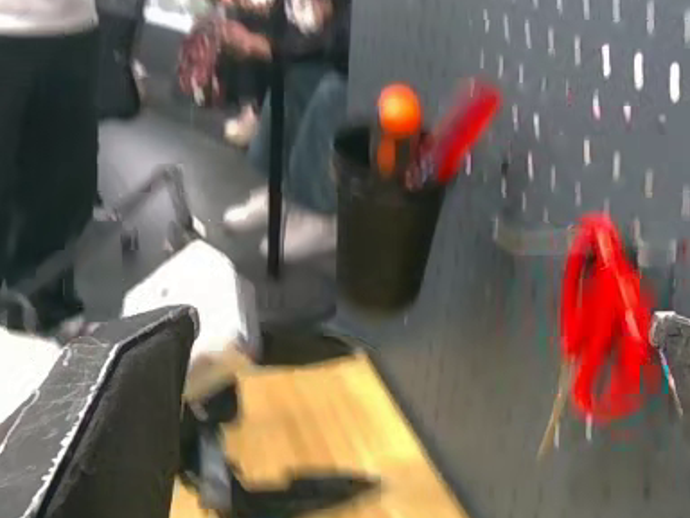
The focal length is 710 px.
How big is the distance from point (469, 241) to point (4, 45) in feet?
3.603

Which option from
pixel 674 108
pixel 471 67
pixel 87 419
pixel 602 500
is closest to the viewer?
pixel 87 419

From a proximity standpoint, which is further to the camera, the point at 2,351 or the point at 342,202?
the point at 342,202

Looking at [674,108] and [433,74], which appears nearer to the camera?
[674,108]

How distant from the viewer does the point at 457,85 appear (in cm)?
49.6

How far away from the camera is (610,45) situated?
1.128ft

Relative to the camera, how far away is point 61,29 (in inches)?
52.49

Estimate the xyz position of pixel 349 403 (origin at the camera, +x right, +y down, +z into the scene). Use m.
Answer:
(0.005, 0.134, 0.663)

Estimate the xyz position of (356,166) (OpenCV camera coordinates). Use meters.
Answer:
(0.008, -0.056, 0.428)

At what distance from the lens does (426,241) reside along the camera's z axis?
447mm

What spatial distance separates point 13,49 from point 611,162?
122.6 cm

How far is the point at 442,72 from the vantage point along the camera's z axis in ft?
1.694

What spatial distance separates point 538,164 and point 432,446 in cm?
28.3

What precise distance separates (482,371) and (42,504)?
1.514 feet

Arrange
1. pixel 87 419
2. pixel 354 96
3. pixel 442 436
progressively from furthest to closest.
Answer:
pixel 354 96 → pixel 442 436 → pixel 87 419

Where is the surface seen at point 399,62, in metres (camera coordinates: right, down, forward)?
(0.046, -0.165, 0.588)

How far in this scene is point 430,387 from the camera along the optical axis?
59.2 cm

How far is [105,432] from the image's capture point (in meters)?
0.072

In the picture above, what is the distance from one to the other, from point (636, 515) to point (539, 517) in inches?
3.86

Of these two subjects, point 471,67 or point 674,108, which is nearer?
point 674,108

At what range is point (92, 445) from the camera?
0.069 meters

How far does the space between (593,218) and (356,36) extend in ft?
1.260

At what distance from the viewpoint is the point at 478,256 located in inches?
19.31
